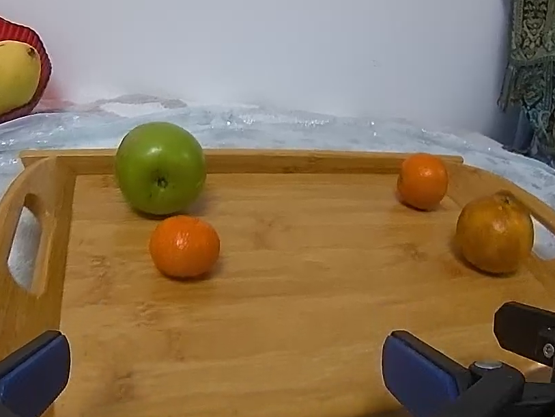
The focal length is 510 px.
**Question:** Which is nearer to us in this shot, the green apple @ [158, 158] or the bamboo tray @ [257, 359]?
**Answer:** the bamboo tray

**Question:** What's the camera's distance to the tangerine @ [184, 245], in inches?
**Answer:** 10.1 inches

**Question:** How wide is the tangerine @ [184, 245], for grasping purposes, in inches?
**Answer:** 1.4 inches

